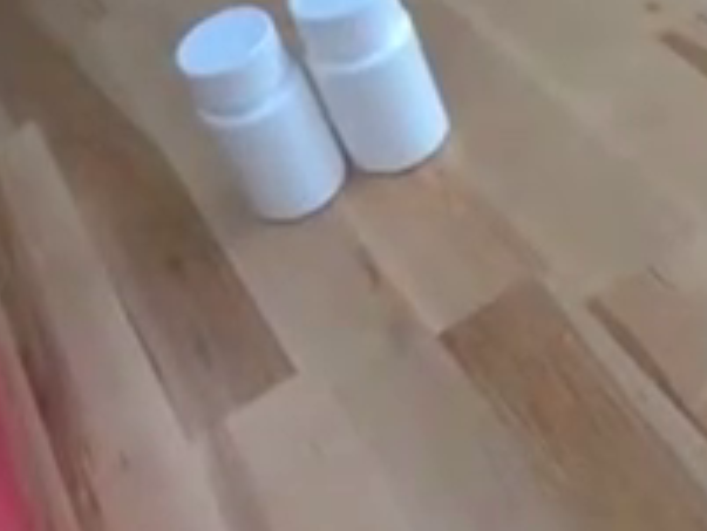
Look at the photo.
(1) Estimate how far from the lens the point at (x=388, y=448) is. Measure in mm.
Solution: 348 mm, roughly.
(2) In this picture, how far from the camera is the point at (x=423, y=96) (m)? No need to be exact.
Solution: Maybe 0.42 m.
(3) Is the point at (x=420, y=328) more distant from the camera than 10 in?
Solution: yes
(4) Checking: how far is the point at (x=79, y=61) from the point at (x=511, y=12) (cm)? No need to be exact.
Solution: About 22 cm apart.
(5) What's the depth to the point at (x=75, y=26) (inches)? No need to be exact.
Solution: 23 in from the camera.
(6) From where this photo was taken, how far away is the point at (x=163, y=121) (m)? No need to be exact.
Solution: Depth: 0.51 m.
